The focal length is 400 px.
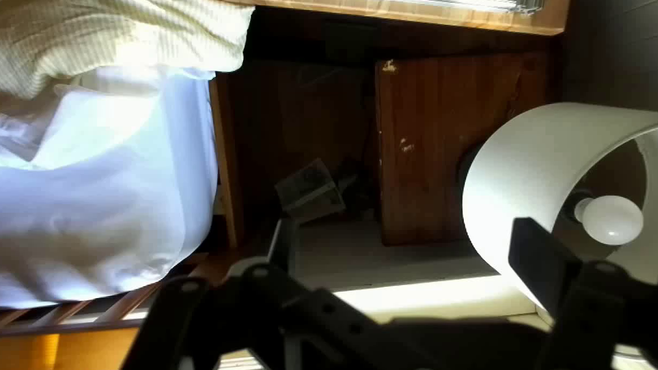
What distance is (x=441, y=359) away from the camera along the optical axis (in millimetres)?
84

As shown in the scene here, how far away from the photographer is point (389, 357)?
0.075 meters

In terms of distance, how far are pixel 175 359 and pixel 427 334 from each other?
5.6 cm

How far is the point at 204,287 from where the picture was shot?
0.109 meters

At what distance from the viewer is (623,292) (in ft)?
0.355

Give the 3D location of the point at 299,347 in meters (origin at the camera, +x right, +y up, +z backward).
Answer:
(-0.007, -0.039, -0.094)

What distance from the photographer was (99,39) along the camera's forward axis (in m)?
0.346

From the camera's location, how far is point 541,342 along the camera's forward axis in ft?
0.296

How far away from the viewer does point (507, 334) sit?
93mm

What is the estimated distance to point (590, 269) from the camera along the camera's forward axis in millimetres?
117

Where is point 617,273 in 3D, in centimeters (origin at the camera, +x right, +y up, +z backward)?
(8.3, -2.6, -11.3)

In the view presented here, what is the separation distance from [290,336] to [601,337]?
6.7cm

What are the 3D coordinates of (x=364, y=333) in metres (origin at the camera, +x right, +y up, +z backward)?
(0.008, -0.032, -0.085)

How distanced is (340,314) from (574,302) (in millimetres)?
56

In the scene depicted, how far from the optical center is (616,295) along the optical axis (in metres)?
0.105

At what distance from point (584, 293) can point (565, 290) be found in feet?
0.101

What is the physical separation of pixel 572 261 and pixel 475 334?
0.055 m
